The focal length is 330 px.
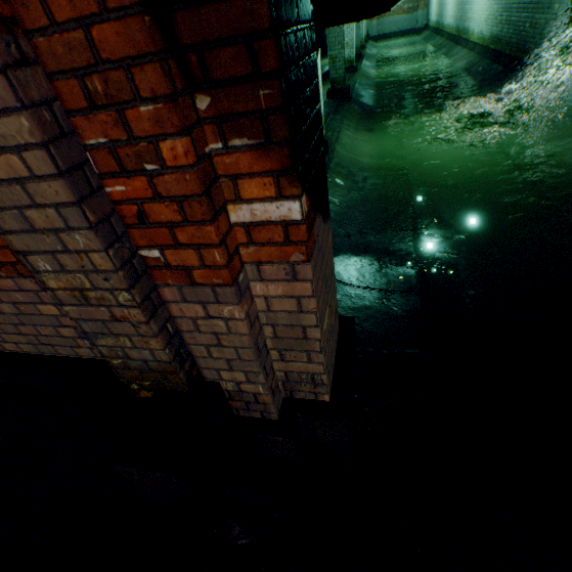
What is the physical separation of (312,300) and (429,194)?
4.47m

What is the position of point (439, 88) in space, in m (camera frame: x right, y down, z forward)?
(5.08, -6.51, 10.97)

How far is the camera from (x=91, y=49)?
0.88m

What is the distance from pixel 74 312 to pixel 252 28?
1.34 m

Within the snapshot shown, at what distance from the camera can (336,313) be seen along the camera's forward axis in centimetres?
224

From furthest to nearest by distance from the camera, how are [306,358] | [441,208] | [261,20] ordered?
1. [441,208]
2. [306,358]
3. [261,20]

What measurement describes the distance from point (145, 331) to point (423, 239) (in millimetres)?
3689

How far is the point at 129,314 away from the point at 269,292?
0.62m

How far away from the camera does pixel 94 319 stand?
4.93 ft

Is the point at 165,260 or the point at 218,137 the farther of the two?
the point at 165,260

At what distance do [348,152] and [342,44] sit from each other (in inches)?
194

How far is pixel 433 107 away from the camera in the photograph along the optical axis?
9.16m

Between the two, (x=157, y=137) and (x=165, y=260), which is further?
(x=165, y=260)

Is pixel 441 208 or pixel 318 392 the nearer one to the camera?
pixel 318 392

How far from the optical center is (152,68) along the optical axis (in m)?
0.87

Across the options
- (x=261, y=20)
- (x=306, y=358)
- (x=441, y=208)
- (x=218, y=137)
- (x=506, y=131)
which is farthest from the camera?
(x=506, y=131)

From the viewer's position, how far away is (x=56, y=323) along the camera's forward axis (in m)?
1.94

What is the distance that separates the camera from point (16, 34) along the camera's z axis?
899mm

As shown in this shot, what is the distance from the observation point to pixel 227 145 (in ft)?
3.66

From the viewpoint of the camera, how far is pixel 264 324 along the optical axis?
164 cm

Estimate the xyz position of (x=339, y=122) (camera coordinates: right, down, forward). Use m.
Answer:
(1.23, -3.75, 7.63)

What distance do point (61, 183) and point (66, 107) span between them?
219 mm

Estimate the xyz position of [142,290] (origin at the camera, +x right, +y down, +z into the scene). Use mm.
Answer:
(-607, 20, 1395)
